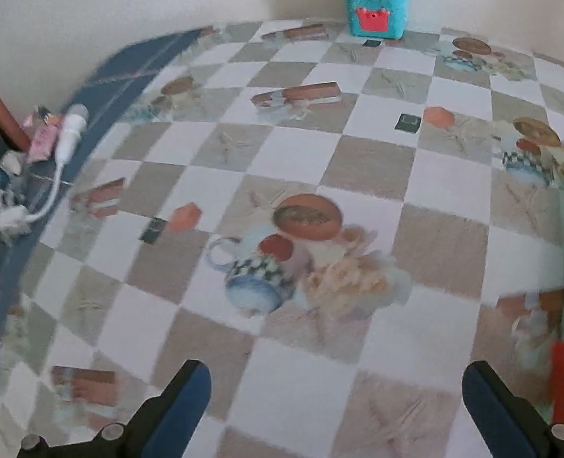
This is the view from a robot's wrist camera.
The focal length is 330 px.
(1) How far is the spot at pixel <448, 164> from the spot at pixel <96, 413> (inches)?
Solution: They're about 13.6 in apart.
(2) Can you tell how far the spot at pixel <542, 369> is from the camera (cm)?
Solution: I'd say 14.1 cm.
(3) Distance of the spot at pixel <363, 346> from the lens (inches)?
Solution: Close to 7.1 in.
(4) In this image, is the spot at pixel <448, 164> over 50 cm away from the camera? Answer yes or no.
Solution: No
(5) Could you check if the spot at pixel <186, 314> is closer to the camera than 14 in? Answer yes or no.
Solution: Yes
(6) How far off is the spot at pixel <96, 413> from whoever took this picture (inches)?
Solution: Roughly 7.7 in from the viewpoint.
